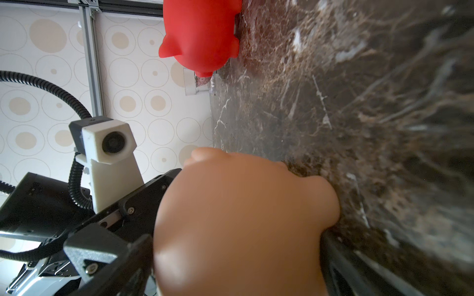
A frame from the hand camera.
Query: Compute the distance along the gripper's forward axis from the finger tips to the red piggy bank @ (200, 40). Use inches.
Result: 7.5 inches.
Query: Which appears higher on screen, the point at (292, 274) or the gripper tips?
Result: The gripper tips.
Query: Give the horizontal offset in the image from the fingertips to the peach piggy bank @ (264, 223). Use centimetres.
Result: Right: 1.3 centimetres.
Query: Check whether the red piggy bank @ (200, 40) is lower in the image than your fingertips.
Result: No.
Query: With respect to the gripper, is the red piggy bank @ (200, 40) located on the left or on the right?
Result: Left.
